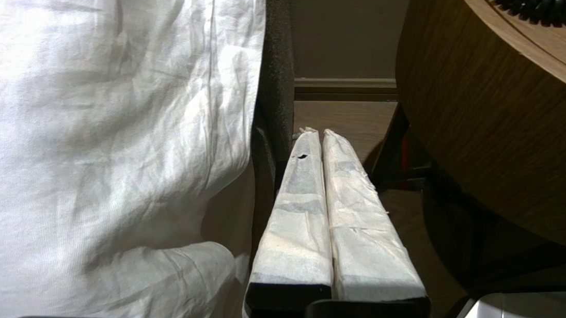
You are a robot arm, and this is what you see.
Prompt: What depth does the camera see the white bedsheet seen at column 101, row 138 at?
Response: Around 6.6 inches

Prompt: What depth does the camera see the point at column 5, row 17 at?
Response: Around 5.8 inches

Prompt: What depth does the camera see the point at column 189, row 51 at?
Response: Around 8.8 inches

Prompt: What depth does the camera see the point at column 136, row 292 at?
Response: Around 6.6 inches

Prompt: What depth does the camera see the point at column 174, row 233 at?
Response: Around 8.4 inches

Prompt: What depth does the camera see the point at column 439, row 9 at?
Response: Around 10.8 inches

